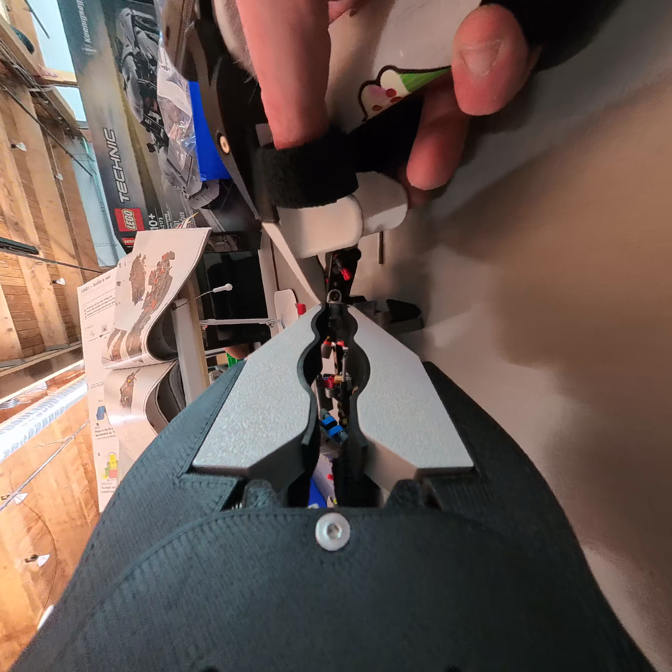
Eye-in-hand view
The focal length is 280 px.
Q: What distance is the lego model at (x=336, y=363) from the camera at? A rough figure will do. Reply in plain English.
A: Looking through the camera, the lego model at (x=336, y=363) is about 194 millimetres away.
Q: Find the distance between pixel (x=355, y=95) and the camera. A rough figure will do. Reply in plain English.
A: Measured from the camera, pixel (x=355, y=95) is 107 millimetres away.
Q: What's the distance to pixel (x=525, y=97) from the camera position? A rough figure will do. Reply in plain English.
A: Relative to the camera, pixel (x=525, y=97) sits at a depth of 107 millimetres.
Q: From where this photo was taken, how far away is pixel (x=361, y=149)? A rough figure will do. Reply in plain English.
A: The z-distance from the camera to pixel (x=361, y=149) is 138 millimetres.
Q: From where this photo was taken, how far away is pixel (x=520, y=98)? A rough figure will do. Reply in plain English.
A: The z-distance from the camera to pixel (x=520, y=98) is 109 millimetres.
